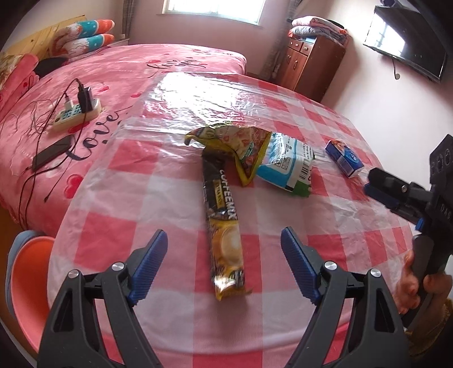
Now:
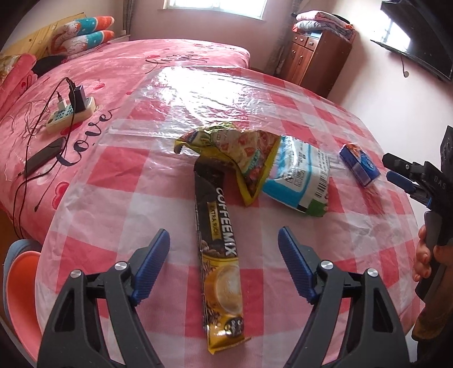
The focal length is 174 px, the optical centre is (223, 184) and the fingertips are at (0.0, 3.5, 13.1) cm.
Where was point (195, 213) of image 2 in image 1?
[203, 189]
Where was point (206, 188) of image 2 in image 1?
[211, 170]
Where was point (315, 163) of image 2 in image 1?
[300, 153]
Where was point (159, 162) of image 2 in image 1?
[171, 152]
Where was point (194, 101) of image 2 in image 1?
[198, 104]
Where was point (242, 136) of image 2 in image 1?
[239, 130]
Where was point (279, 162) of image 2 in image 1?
[270, 153]
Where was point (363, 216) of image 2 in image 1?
[346, 201]
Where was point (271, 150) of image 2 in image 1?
[263, 143]
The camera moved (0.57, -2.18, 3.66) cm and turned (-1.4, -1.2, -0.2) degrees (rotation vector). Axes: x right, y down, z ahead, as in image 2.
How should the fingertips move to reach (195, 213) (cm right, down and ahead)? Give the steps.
Same point in image 1: (203, 189)
Lens distortion: small
With the camera's turn undone = (203, 189) rotated by (1.4, 1.2, 0.2) degrees = (207, 185)
Shift in y = 185 - 213 = -28 px
Pixels from centre = 185 - 184 = 1 px
Depth = (focal length × move down - pixels from centre × move ahead) / shift = (174 × (-2.18) - 1 × 3.66) / (-28) = (-379.32 - 3.66) / (-28) = -382.98 / (-28) = 13.7 cm
Right of the camera = (x - centre x) × depth / focal length = (195 - 223) × 13.7 / 174 = -2.2 cm
Down from the camera = (y - centre y) × depth / focal length = (213 - 184) × 13.7 / 174 = 2.3 cm
From the fingertips = (right, down, depth) - fingertips = (-2.2, 2.3, 13.7) - (0.0, 3.5, 13.1) = (-2.2, -1.2, 0.6) cm
Between the fingers? maybe
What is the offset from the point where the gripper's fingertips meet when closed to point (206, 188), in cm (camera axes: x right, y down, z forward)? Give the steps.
Same point in image 1: (211, 170)
Lens distortion: small
With the camera's turn undone = (211, 170) rotated by (1.4, 1.2, 0.2) degrees = (215, 166)
Shift in y = 166 - 188 = -22 px
Pixels from centre = 166 - 184 = -18 px
Depth = (focal length × move down - pixels from centre × move ahead) / shift = (174 × (-2.18) - (-18) × 3.66) / (-22) = (-379.32 - (-65.88)) / (-22) = -313.44 / (-22) = 14.2 cm
Right of the camera = (x - centre x) × depth / focal length = (206 - 223) × 14.2 / 174 = -1.4 cm
Down from the camera = (y - centre y) × depth / focal length = (188 - 184) × 14.2 / 174 = 0.3 cm
From the fingertips = (right, down, depth) - fingertips = (-1.4, 0.3, 14.2) - (0.0, 3.5, 13.1) = (-1.4, -3.2, 1.1) cm
Between the fingers? no
